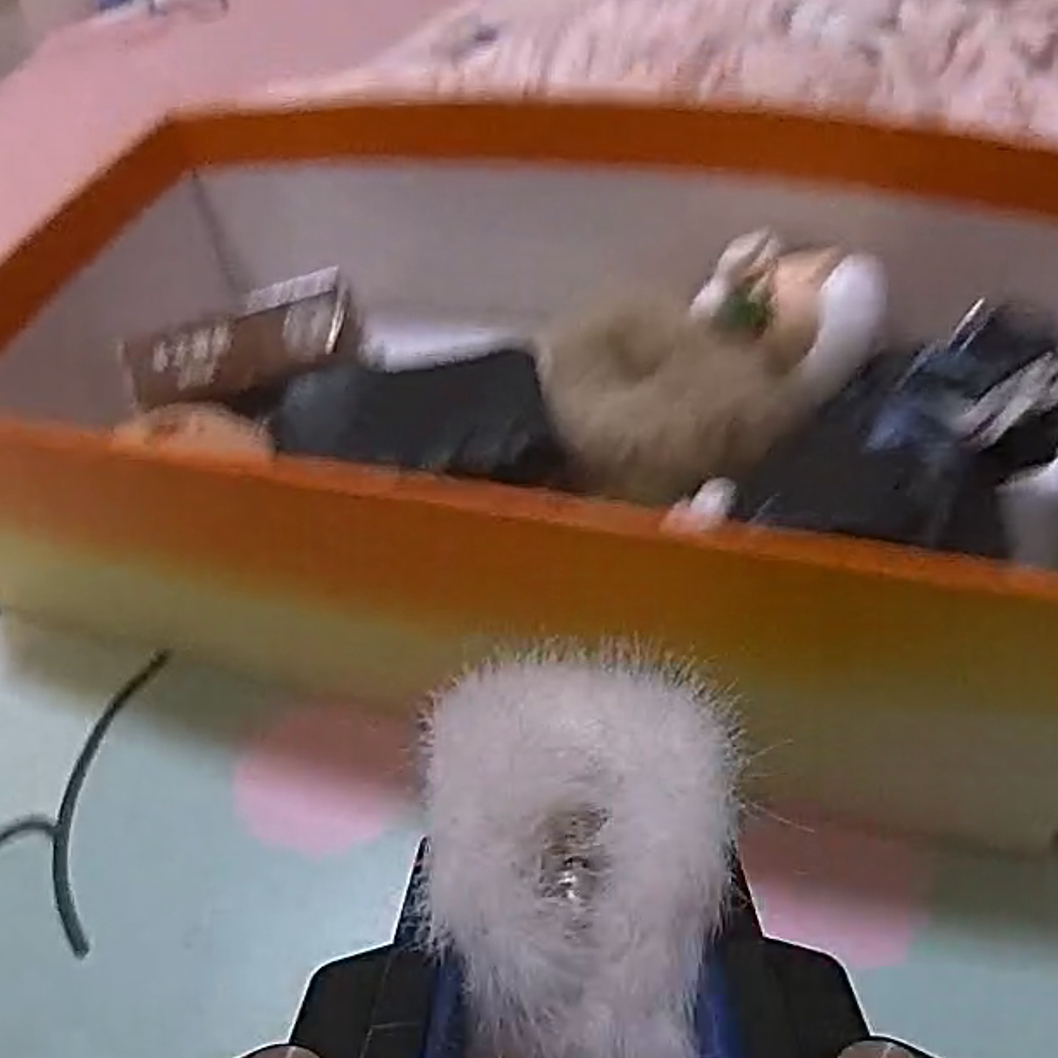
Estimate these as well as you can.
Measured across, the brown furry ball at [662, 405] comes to 4.5 centimetres.
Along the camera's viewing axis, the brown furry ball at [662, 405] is 20.7 centimetres out.
